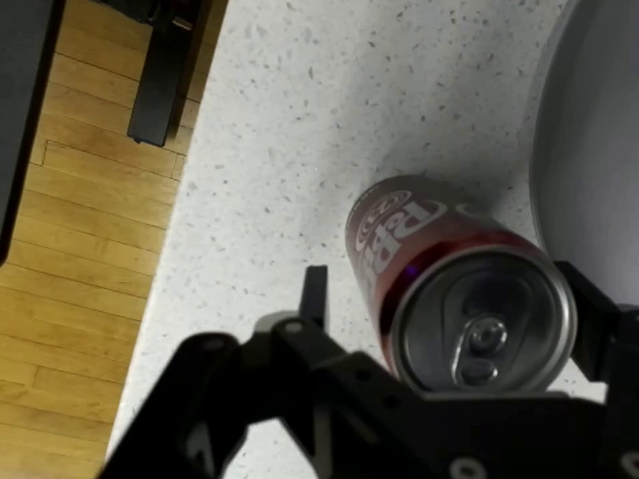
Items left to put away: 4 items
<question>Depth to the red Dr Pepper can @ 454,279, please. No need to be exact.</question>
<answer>Around 130 mm.</answer>
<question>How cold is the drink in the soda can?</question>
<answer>I can't tell how cold the drink is from a photo.</answer>
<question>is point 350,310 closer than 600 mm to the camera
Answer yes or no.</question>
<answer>yes</answer>
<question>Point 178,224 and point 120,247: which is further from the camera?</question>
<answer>Point 120,247, I'd say.</answer>
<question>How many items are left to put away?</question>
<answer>There are 4 items left to put away.</answer>
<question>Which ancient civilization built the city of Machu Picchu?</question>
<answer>The Inca</answer>
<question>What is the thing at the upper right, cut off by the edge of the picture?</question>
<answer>It is a round, grey object that looks like a plate or shallow dish.</answer>
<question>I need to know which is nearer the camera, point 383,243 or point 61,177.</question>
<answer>Should be point 383,243.</answer>
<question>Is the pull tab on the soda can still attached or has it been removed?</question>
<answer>The pull tab is still attached to the top of the can.</answer>
